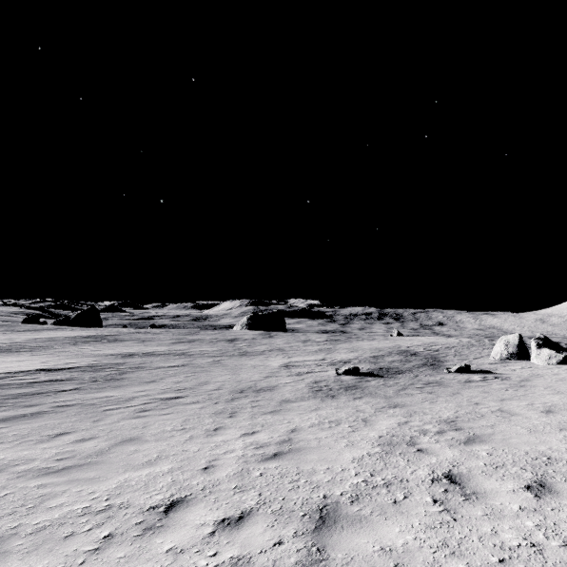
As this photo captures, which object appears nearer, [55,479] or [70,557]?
[70,557]

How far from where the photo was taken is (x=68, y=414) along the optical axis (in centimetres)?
1023

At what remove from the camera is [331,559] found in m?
2.96

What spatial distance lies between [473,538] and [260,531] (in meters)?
2.31

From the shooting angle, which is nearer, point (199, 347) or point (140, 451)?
point (140, 451)

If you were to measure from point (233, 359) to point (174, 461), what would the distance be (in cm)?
2075

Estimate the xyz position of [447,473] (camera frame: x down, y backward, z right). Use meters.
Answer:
(3.04, -4.73, 2.60)

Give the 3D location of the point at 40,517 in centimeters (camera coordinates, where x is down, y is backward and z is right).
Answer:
(327, -420, -338)

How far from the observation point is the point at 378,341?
44456 millimetres

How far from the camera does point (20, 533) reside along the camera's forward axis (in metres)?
3.84

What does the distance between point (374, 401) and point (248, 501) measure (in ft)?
26.9

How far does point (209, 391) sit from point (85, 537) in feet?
34.4

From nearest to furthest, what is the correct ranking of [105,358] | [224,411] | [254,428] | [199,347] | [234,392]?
[254,428] < [224,411] < [234,392] < [105,358] < [199,347]

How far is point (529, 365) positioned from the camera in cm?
2114

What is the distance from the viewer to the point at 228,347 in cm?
3685

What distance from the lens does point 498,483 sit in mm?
4254

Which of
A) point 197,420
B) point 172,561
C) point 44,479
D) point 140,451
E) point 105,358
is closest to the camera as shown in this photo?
point 172,561

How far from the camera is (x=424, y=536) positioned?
10.5ft

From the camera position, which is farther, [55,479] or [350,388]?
[350,388]

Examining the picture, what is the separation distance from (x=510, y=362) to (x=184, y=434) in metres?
25.1

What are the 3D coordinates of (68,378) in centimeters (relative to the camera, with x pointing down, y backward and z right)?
(546, -1724, -1217)

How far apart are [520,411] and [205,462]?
28.9ft

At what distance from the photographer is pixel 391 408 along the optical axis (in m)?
10.1
